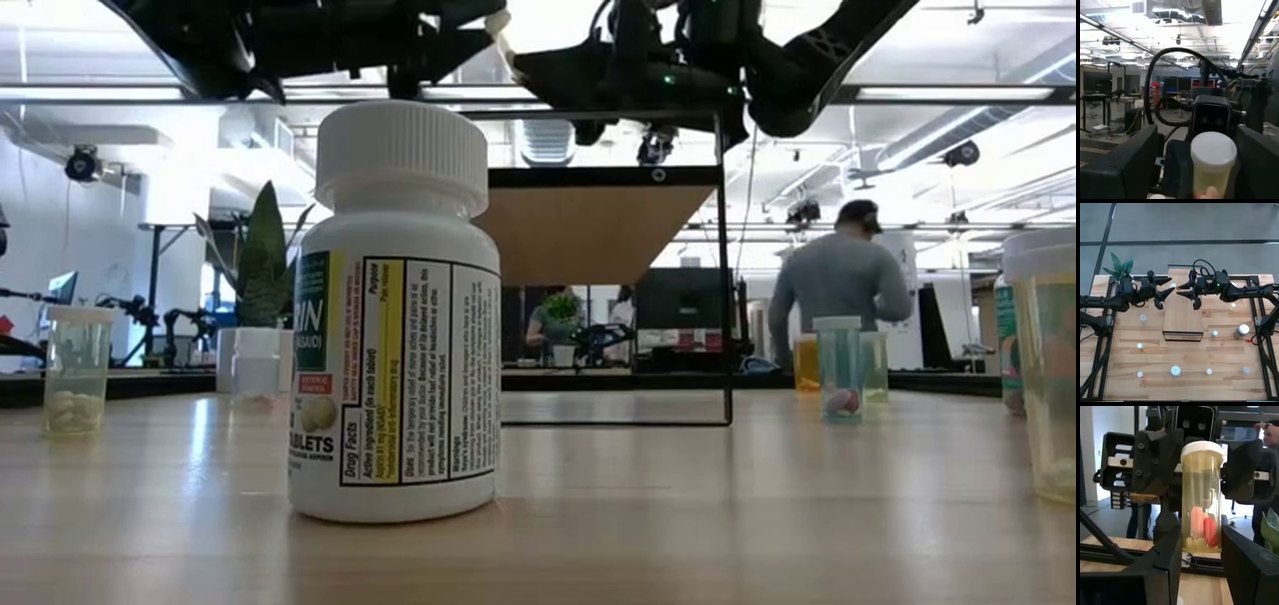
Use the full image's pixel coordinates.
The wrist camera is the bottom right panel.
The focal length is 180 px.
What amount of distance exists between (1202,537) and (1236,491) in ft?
0.26

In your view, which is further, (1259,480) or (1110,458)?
(1259,480)

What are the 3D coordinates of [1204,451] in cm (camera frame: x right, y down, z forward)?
(1.5, -3.2, 10.6)

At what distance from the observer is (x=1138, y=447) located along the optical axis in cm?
16.4

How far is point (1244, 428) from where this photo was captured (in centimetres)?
390.5

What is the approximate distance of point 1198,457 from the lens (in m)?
0.11

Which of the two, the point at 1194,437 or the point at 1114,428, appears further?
the point at 1114,428

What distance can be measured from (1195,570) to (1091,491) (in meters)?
4.07

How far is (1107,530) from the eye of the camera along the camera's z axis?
2839mm

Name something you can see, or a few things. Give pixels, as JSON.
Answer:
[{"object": "clear yellowish medicine bottle", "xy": [1202, 500]}]

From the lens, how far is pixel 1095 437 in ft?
12.27

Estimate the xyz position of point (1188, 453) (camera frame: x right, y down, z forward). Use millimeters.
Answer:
(6, -31, 108)

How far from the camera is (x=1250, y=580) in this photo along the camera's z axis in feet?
0.22

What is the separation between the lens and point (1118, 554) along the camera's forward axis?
58.7cm

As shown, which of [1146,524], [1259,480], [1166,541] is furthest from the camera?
[1146,524]

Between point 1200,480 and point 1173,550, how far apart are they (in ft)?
0.16

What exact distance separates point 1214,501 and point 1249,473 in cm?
5.0

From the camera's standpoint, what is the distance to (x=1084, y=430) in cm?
372.7
